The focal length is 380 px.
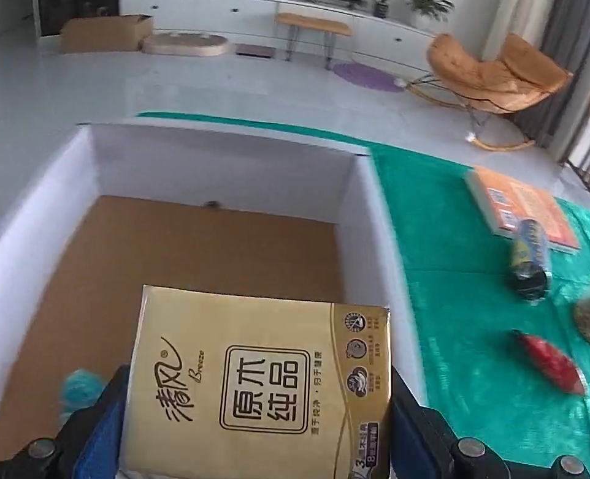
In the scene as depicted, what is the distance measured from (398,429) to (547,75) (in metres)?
2.530

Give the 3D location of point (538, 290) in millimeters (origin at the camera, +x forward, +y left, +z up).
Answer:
(410, -315, -57)

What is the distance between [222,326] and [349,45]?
2817 millimetres

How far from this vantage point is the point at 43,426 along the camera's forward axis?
0.220m

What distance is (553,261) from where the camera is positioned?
1.652ft

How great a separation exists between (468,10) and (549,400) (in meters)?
2.989

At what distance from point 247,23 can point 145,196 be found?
97.87 inches

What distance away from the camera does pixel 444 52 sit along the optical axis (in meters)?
1.924

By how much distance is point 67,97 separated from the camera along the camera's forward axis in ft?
5.677

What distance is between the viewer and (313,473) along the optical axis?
0.085 metres

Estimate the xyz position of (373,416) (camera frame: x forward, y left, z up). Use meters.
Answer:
(0.094, -0.023, -0.048)

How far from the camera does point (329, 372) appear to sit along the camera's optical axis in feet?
0.328

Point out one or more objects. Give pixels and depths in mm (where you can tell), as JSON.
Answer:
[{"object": "teal ball", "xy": [81, 384], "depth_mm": 240}, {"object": "orange book", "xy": [522, 211]}, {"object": "orange rocking chair", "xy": [495, 82], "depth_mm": 1709}, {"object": "TV cabinet", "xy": [311, 12], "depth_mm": 2331}, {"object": "cardboard floor", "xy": [151, 245], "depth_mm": 374}]

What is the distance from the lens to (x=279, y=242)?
411mm

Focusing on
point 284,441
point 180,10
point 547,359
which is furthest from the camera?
point 180,10

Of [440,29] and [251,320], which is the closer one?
[251,320]

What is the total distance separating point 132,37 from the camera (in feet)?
7.071

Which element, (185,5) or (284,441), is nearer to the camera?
(284,441)
